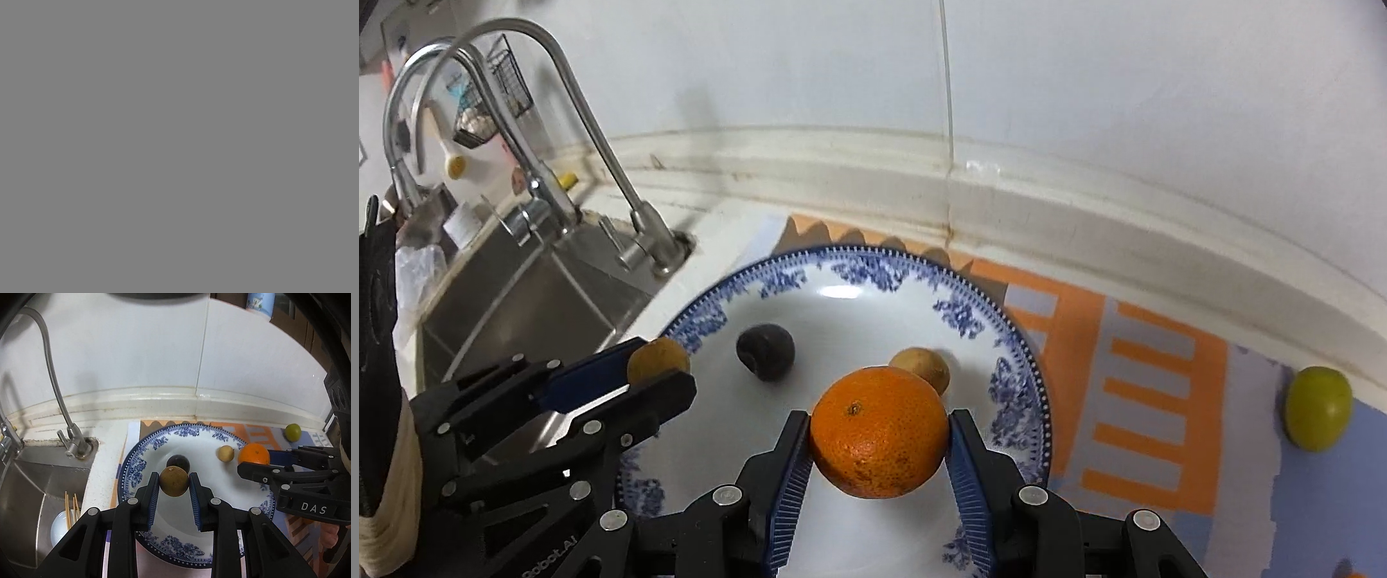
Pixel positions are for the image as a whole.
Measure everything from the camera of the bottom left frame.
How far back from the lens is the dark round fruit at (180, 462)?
Somewhere near 6.5 in.
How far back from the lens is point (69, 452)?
Somewhere near 6.4 in.
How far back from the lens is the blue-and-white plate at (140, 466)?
Somewhere near 6.8 in.
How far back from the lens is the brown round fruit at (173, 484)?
Somewhere near 4.3 in.
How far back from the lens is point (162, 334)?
Somewhere near 6.6 in.
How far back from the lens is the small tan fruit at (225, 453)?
Somewhere near 7.3 in.
